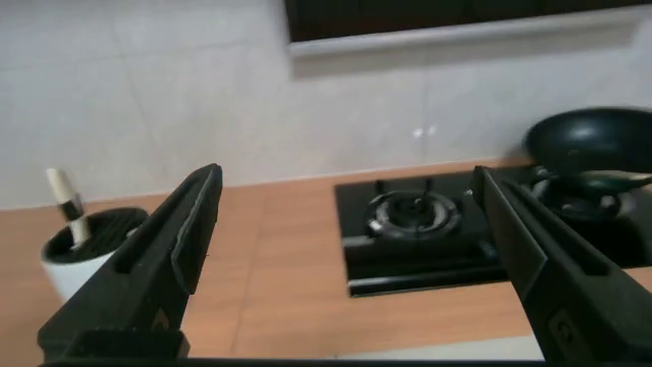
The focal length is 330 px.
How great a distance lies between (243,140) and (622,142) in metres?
0.972

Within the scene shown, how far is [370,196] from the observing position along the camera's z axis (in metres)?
0.876

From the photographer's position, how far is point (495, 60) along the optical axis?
0.877m

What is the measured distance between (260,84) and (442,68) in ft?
1.605

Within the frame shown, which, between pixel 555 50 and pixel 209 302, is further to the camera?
pixel 555 50

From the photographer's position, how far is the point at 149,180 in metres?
1.022

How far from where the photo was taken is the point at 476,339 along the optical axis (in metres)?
0.506

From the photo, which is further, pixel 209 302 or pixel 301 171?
pixel 301 171

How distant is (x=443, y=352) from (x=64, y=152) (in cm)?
110.7

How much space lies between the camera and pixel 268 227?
0.797m

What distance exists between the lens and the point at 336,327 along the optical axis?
1.765ft

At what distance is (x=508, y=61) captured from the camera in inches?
34.60

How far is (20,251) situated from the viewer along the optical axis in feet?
2.650

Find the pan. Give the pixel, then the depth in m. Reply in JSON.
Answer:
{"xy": [585, 143], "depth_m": 0.832}

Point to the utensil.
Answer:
[66,199]

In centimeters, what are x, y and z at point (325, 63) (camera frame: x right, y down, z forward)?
(0.4, -31.1, 86.0)

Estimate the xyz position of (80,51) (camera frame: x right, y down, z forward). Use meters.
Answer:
(-0.610, -0.332, 0.824)

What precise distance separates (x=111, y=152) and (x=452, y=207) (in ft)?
3.150
